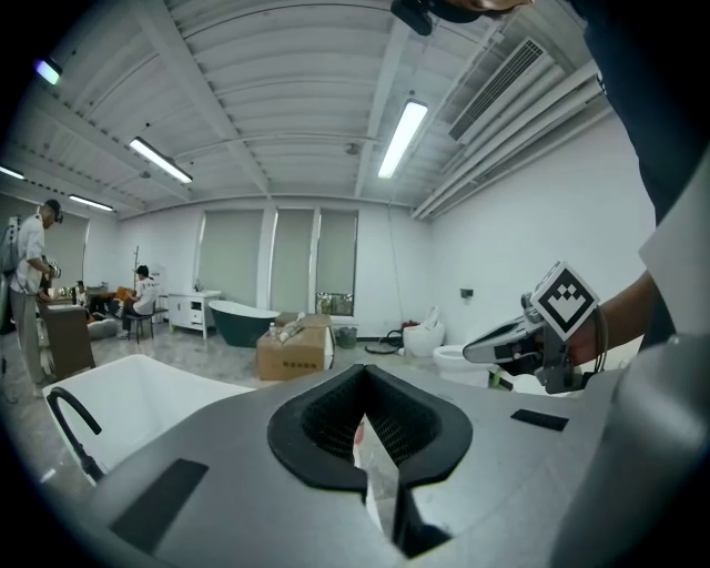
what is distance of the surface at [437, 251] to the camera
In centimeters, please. 326.3 cm.
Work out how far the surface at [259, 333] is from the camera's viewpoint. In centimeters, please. 235.5 cm.
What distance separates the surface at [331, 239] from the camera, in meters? 3.288 m.
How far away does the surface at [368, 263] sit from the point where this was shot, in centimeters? 329.5 cm.
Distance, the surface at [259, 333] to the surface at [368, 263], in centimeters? 232.4 cm.
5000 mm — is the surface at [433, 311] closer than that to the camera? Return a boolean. True
